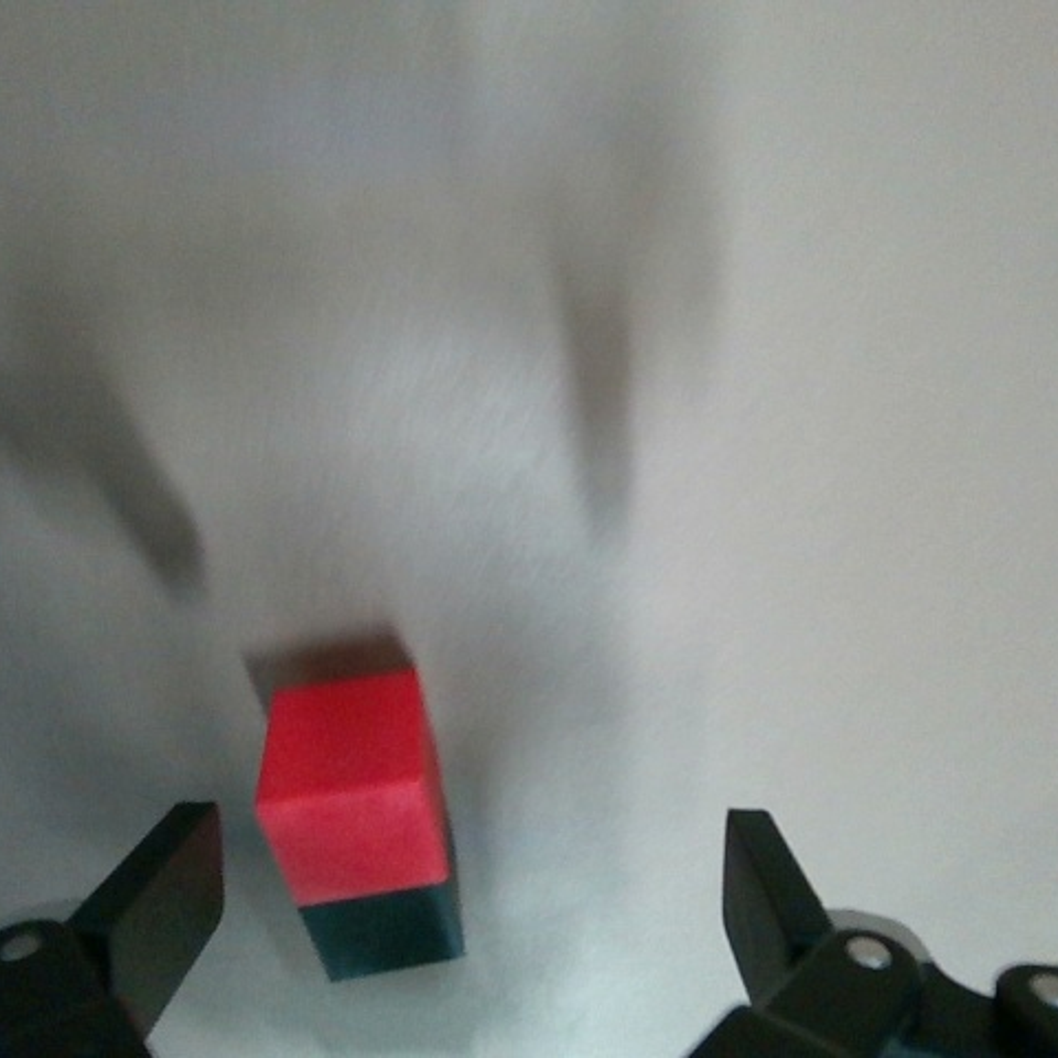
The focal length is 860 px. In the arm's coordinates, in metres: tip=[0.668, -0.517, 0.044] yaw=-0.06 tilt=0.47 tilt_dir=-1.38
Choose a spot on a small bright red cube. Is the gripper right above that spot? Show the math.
Small bright red cube: at (344, 774)
Where the gripper would land: (458, 689)
Offset right in the picture ≈ -0.024 m
Offset up in the picture ≈ 0.015 m (as if seen from straight overhead; perspective puts the point's pixel below the landing spot)
Picture right, in the arm's axes = (cos(yaw), sin(yaw)) = (cos(-0.06), sin(-0.06)) = (0.998, -0.060)
Picture up, in the arm's axes = (-sin(yaw), cos(yaw)) = (0.060, 0.998)
Move = offset right · picture right + offset up · picture up = -0.024 · (0.998, -0.060) + 0.015 · (0.060, 0.998) = (-0.023, 0.016) m
Target = tip + move = (0.668, -0.517) + (-0.023, 0.016) = (0.645, -0.501) m
Length of the move = √((-0.023)² + 0.016²) = 0.028 m
Lined up (within 0.02 m)? 0.028 ≥ 0.02, so no
